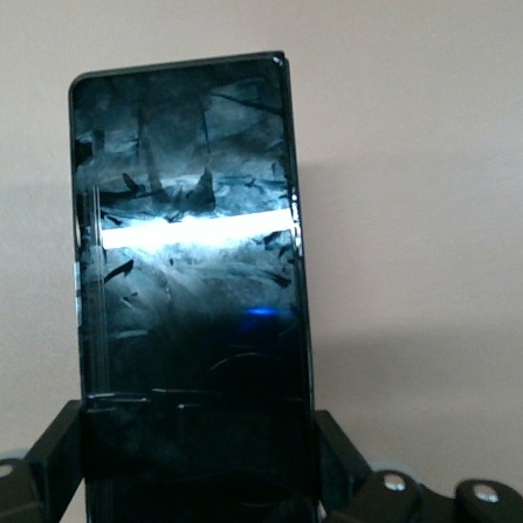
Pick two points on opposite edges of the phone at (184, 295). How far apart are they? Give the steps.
Real span ≈ 7.0 cm
Endpoints: (78, 301), (304, 290)
Span in the image = sqrt((304 - 78)^2 + (301 - 290)^2) = 226 px
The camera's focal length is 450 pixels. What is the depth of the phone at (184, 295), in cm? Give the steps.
Depth = focal length * real span / span in the image = 450 * 7.0 / 226 = 13.9 cm
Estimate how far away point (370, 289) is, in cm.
23.3
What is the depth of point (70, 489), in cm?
13.4
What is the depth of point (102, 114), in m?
0.142
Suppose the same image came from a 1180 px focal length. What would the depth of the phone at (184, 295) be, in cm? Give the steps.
Depth = focal length * real span / span in the image = 1180 * 7.0 / 226 = 36.5 cm
